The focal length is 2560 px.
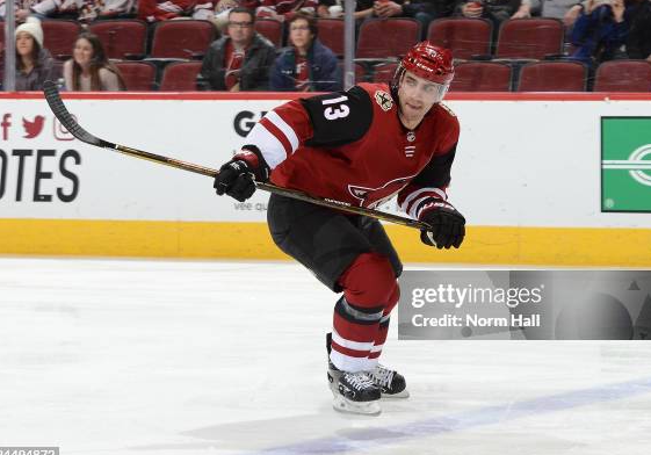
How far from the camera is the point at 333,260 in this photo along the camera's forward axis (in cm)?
683

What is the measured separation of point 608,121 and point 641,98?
0.23 metres

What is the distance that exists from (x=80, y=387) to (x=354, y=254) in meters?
1.04

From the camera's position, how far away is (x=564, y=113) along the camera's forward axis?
13940mm

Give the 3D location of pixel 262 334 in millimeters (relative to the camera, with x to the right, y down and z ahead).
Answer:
(-232, 397, 9455)

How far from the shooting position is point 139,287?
39.8ft

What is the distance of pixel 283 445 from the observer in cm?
596

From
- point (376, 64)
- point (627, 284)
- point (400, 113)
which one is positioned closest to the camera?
point (400, 113)

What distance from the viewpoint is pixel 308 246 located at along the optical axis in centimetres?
700

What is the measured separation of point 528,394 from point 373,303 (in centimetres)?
79

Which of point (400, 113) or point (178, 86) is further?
point (178, 86)

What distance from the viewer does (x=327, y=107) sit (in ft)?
22.5

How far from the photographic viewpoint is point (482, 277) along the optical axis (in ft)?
28.3

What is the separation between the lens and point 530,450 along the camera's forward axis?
19.3 ft

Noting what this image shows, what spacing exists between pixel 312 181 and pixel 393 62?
675 centimetres

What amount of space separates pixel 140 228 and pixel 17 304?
3.95m

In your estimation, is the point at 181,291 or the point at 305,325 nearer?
the point at 305,325

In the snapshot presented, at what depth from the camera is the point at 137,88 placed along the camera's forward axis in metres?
15.0

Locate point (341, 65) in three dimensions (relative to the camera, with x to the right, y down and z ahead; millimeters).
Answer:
(89, -889, 14045)

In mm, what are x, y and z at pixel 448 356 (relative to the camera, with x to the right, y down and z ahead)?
(412, 434, 8578)

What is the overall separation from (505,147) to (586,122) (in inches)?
19.7

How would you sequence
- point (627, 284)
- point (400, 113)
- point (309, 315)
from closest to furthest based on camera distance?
point (400, 113)
point (627, 284)
point (309, 315)

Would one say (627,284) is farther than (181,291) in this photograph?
No
